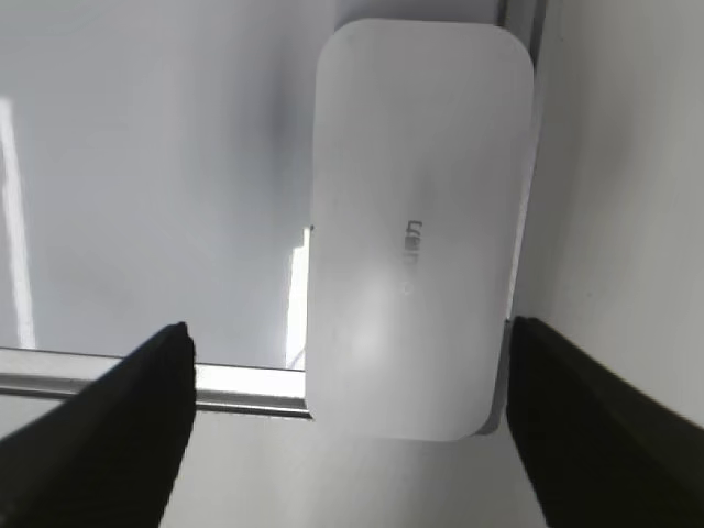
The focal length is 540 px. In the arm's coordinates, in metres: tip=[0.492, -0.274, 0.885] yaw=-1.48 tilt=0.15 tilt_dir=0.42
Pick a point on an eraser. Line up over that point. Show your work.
Eraser: at (413, 165)
Going straight down, the gripper lands at: (353, 282)
Error right in the picture ≈ 0.017 m
Error up in the picture ≈ 0.036 m
Picture right, in the arm's axes = (cos(yaw), sin(yaw)) = (cos(-1.48), sin(-1.48)) = (0.091, -0.996)
Picture up, in the arm's axes = (-sin(yaw), cos(yaw)) = (0.996, 0.091)
Move = error right × picture right + error up × picture up = 0.017 × (0.091, -0.996) + 0.036 × (0.996, 0.091) = (0.037, -0.014) m
Target = tip + move = (0.492, -0.274) + (0.037, -0.014) = (0.529, -0.288) m
Distance to move = √(0.037² + (-0.014)²) = 0.040 m
Lined up before moving (within 0.02 m)? 0.040 ≥ 0.02, so no
